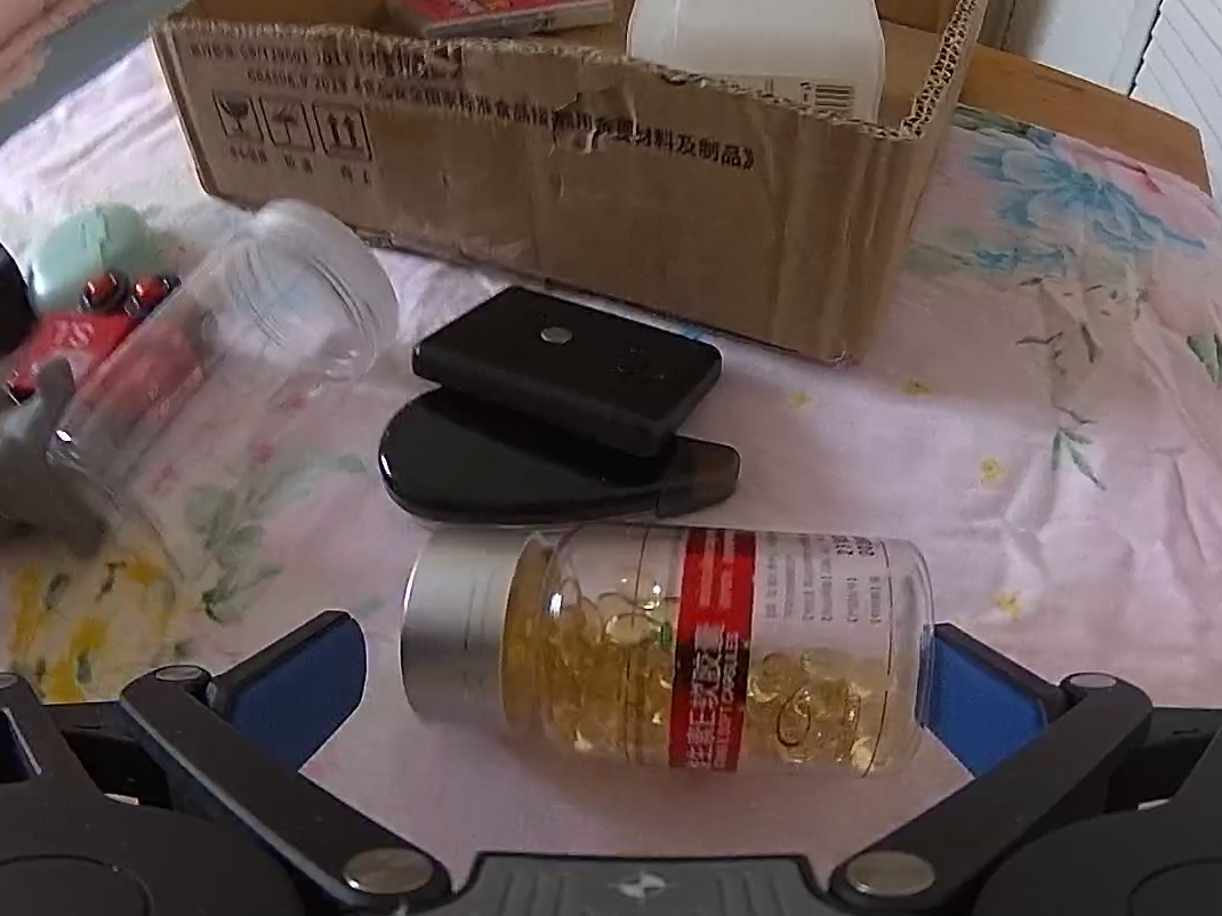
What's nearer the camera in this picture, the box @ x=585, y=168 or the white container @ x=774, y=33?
The box

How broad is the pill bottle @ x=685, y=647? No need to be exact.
4 cm

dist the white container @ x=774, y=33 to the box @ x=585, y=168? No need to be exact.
9 cm

